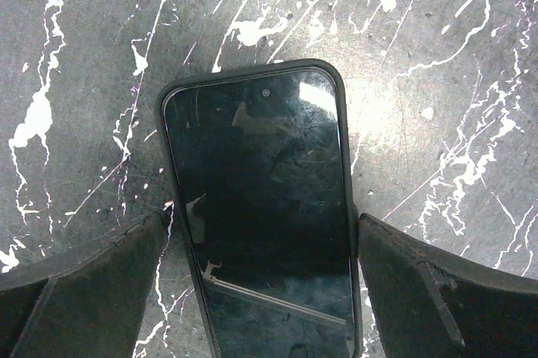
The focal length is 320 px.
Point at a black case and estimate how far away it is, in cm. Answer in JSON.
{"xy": [273, 68], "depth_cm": 13.0}
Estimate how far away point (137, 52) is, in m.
0.130
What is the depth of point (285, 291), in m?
0.154
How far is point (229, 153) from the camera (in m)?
0.137
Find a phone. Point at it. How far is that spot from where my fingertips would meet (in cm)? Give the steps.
Where the fingertips would meet: pixel (257, 220), depth ≈ 14.9 cm
Phone: pixel (253, 127), depth ≈ 13.4 cm
Ahead = object depth - fingertip depth = 13.4 - 14.9 = -1.5 cm
Right of the fingertips ≈ -0.1 cm
Down from the fingertips ≈ -4.1 cm
Straight-line distance = √(ahead² + right² + down²) = √((-1.5)² + (-0.1)² + (-4.1)²) = 4.4 cm
